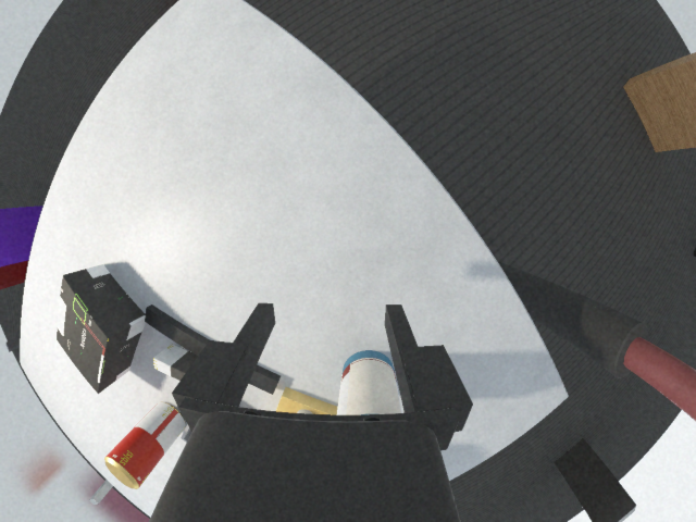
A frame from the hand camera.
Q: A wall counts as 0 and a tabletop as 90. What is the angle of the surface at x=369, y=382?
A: 0°
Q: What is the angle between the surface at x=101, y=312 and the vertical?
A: 0°
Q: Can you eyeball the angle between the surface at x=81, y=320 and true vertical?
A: 90°
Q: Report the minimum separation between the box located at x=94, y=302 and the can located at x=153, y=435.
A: 2.5 inches
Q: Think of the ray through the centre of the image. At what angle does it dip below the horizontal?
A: 80°
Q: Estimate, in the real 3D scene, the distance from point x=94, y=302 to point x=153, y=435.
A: 6.9 inches
